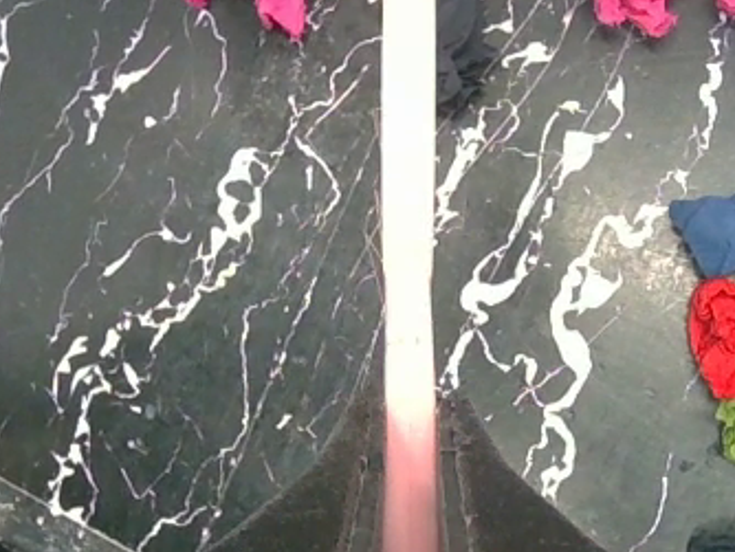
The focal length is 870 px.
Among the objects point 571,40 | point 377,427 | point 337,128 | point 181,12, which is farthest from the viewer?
point 181,12

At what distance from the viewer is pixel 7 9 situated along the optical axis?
0.471 metres

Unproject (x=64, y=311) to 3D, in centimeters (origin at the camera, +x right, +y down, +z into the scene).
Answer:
(-15.2, 1.8, 44.4)

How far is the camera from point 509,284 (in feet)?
1.240

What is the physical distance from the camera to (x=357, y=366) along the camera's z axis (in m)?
0.395

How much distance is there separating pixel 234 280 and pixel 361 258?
0.211 ft

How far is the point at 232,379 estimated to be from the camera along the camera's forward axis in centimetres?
41.3

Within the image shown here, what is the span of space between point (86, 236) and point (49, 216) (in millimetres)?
25

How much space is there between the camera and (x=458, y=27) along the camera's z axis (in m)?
0.381

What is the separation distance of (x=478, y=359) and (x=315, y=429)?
0.083 m

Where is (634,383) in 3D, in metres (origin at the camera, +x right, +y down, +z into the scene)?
(0.113, 0.046, 0.358)

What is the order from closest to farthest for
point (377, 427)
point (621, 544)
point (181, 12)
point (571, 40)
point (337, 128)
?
point (377, 427)
point (621, 544)
point (571, 40)
point (337, 128)
point (181, 12)

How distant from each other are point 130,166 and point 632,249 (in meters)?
0.247

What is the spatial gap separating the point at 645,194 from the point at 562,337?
71mm

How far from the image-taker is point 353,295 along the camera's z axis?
399 mm

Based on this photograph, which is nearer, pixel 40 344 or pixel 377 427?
pixel 377 427

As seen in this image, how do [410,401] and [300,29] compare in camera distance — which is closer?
[410,401]

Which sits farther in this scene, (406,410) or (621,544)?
(621,544)

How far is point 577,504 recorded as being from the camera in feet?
1.182

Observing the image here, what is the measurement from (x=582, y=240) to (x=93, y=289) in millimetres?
241

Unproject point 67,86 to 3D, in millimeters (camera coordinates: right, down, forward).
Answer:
(-154, -97, 456)

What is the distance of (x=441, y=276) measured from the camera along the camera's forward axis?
38.8 centimetres

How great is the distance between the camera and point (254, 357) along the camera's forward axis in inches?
16.18
